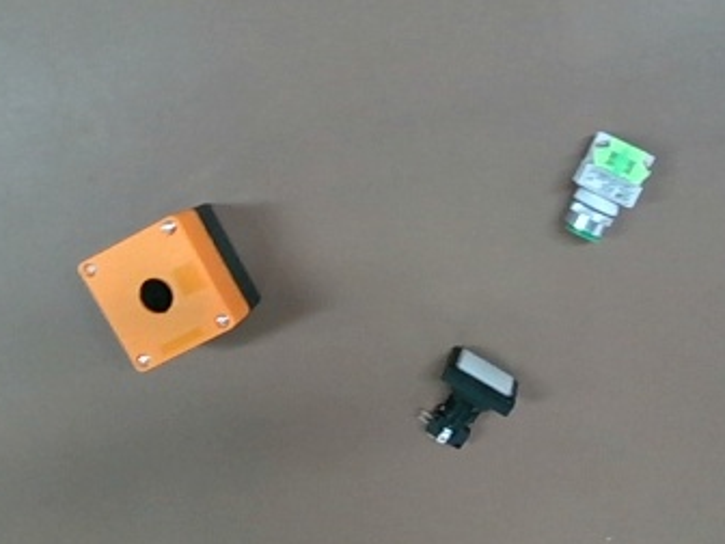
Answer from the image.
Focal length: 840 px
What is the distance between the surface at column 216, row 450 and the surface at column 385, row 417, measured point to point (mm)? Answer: They're about 123mm apart.
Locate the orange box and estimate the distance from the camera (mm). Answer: column 167, row 290, 526mm
